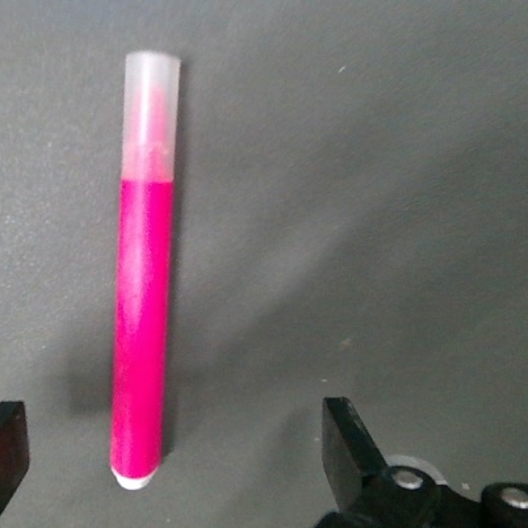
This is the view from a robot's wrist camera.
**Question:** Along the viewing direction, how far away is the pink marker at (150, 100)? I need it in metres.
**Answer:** 0.150 metres

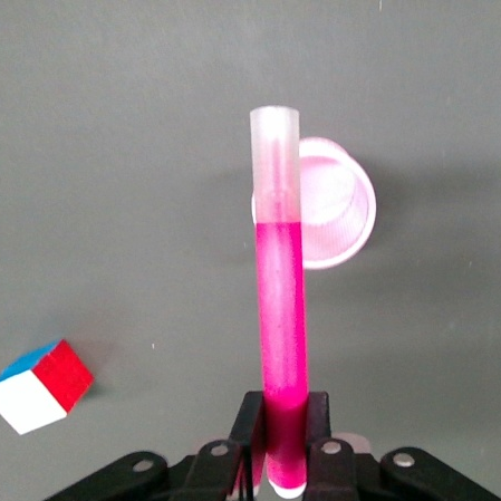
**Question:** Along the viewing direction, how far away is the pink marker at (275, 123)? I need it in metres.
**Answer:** 0.136 metres

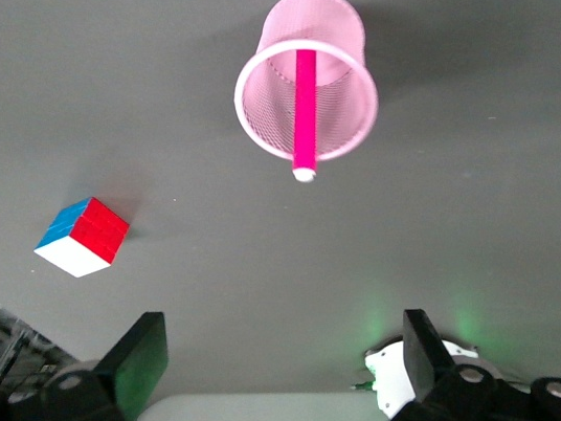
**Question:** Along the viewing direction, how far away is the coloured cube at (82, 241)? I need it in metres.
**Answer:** 0.439 metres

